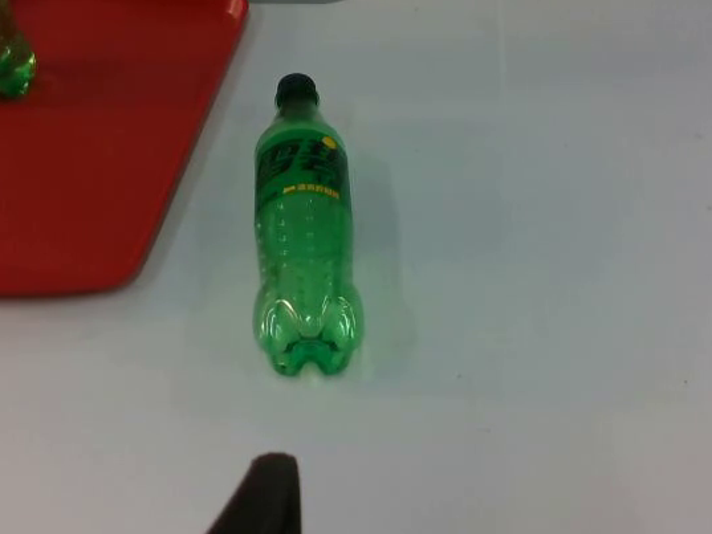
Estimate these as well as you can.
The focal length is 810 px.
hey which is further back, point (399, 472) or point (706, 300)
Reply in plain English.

My answer is point (706, 300).

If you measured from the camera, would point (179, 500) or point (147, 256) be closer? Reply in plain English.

point (179, 500)

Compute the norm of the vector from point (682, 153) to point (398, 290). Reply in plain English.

approx 241mm

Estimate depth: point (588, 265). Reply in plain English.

Roughly 518mm from the viewpoint.

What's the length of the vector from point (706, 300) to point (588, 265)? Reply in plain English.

Straight line: 71mm.

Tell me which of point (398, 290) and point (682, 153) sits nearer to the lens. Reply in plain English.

point (398, 290)

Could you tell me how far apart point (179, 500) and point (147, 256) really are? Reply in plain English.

Roughly 176mm.

